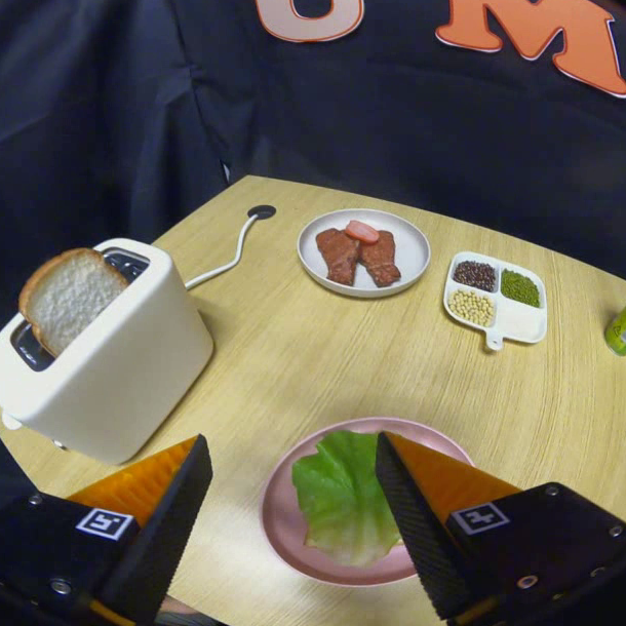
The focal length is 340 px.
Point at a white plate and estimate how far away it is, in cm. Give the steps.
Location: (409, 240)
Edges: (299, 252), (430, 252)
Apparent span = 430 - 299 = 131 px
Actual span ≈ 20.3 cm
Distance = focal length · actual span / apparent span = 340 · 20.3 / 131 = 52.7 cm
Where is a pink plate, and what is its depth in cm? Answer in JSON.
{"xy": [281, 517], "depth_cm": 23.4}
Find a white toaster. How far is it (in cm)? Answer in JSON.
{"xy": [94, 396], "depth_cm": 22.9}
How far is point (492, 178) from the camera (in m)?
0.529
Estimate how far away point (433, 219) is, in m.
0.581
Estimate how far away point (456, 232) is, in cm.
54.4
